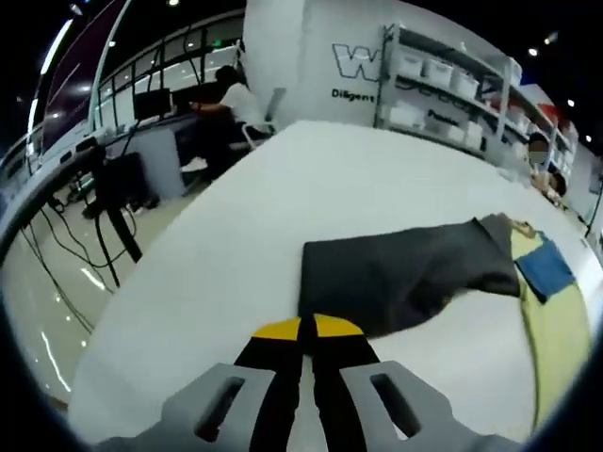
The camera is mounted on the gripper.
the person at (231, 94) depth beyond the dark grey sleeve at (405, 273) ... 127 centimeters
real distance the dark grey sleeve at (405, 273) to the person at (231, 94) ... 191 centimeters
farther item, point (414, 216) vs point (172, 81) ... point (172, 81)
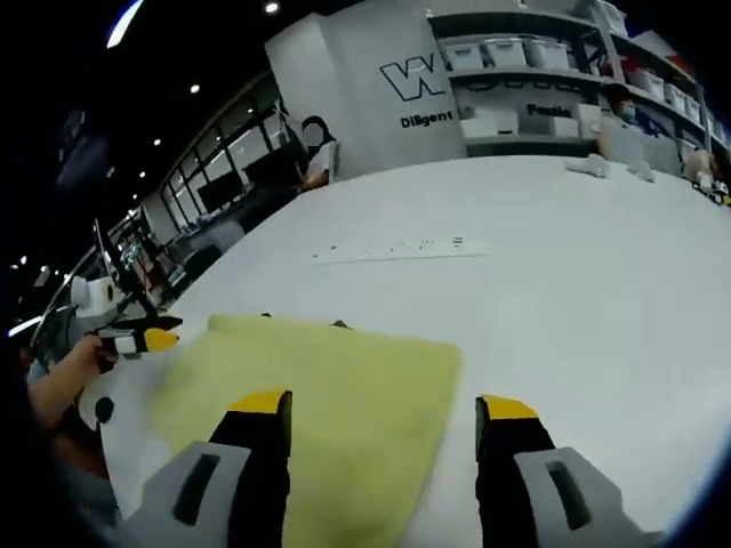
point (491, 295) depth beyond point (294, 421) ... 5 centimeters
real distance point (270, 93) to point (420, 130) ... 233 centimeters
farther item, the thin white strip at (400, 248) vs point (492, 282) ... the thin white strip at (400, 248)
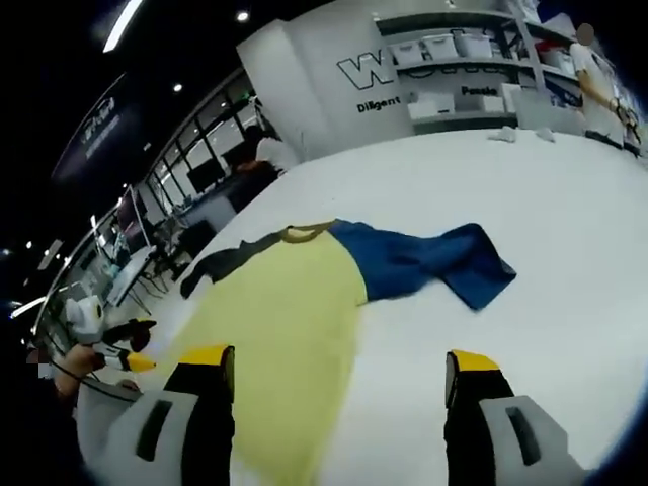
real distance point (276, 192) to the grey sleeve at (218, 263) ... 45 centimeters
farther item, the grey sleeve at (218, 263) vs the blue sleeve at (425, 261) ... the grey sleeve
